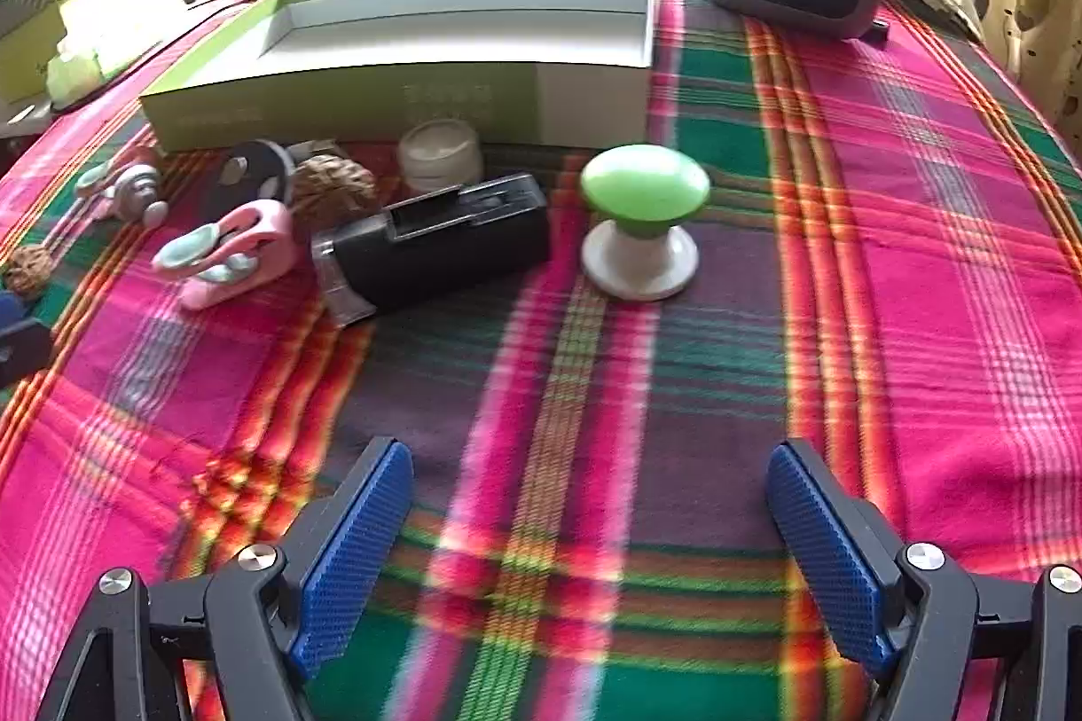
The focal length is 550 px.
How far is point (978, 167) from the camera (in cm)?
20.3
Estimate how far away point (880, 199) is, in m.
0.182
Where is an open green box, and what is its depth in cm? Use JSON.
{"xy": [412, 107], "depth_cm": 18.6}
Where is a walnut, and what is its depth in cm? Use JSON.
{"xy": [334, 183], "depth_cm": 14.4}
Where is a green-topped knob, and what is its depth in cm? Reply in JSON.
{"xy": [643, 223], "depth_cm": 13.1}
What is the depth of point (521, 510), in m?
0.114
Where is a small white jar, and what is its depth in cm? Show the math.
Location: (441, 152)
Opposite edges: (398, 164), (481, 145)
Size in pixels = √((481 − 398)² + (164 − 145)²) = 85 px
True size ≈ 2.8 cm
Distance = focal length × true size / size in pixels = 550 × 2.8 / 85 = 18.1 cm
